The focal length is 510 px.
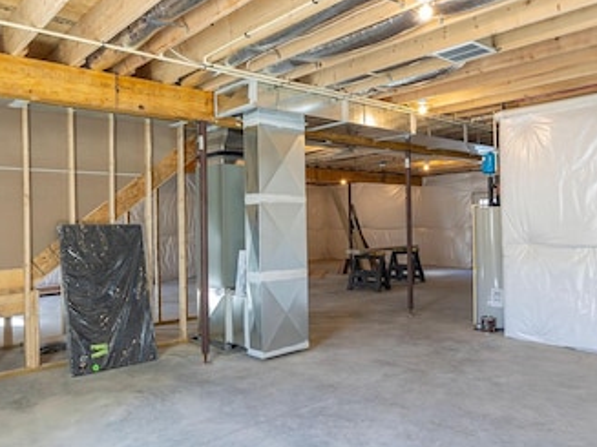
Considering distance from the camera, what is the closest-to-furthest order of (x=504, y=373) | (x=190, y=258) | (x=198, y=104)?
(x=504, y=373) < (x=198, y=104) < (x=190, y=258)

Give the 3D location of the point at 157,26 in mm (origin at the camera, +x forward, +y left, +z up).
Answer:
(3353, 918, 1288)

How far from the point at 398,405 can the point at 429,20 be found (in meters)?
2.56

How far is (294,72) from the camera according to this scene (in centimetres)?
458

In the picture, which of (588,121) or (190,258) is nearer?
(588,121)

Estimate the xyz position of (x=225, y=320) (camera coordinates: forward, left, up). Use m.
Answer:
(5.10, 0.73, -0.97)

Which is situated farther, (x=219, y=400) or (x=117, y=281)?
(x=117, y=281)

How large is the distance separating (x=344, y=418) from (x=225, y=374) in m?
1.36

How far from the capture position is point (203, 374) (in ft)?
14.0

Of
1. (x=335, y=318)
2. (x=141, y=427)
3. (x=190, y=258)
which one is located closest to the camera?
(x=141, y=427)

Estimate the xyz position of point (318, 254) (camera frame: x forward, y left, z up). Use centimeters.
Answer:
(1434, -57, -88)

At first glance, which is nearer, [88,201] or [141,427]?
[141,427]

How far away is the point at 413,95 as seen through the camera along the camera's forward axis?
5599 mm

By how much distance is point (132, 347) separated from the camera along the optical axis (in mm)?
4593

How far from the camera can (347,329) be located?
5.90m

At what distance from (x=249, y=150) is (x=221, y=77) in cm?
70

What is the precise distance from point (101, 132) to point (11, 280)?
1.53 meters

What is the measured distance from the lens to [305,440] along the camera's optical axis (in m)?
2.90

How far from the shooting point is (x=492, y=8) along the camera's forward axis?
324 cm

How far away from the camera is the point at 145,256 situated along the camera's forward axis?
4.97 m

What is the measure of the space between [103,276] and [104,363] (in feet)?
2.51

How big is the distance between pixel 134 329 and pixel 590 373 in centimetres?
391

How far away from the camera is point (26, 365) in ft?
14.6
